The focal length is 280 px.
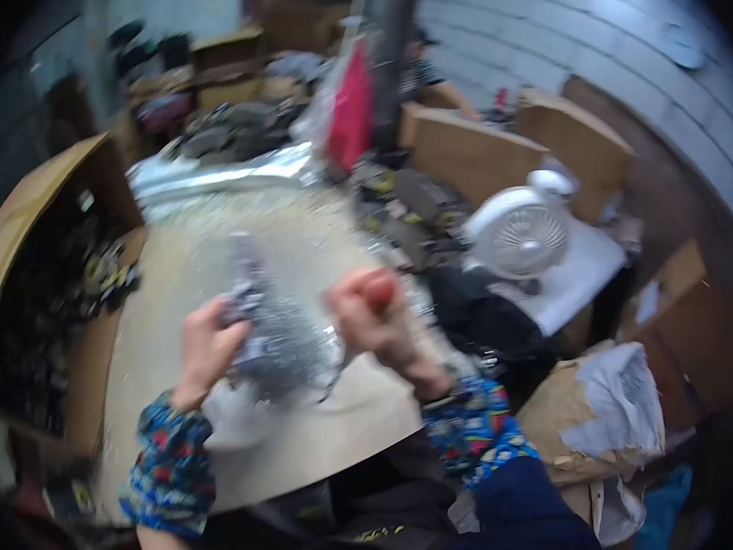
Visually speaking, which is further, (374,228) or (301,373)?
(374,228)

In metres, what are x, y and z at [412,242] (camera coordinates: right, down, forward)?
(0.093, -0.066, 0.569)

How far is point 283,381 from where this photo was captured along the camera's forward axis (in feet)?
1.386

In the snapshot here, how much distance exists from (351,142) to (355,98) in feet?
0.359

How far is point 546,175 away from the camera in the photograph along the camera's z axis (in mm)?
449

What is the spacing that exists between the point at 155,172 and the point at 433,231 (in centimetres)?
93.0

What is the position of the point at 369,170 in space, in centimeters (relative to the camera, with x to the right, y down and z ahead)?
(0.6, -22.6, 58.2)

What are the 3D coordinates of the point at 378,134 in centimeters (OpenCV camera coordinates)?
(2.6, -32.8, 59.8)

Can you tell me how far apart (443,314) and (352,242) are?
26.4 centimetres

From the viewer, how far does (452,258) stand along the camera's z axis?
560 mm

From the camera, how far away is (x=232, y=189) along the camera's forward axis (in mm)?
687

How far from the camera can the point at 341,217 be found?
27.31 inches

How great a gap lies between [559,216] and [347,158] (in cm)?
51.5

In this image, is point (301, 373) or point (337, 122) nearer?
point (301, 373)

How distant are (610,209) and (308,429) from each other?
4.258 ft

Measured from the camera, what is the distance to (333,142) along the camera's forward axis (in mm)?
639

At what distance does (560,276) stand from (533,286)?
15.4cm

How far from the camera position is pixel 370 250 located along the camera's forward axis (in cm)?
61.6

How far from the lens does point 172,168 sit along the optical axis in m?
0.741

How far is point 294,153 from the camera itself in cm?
74.3
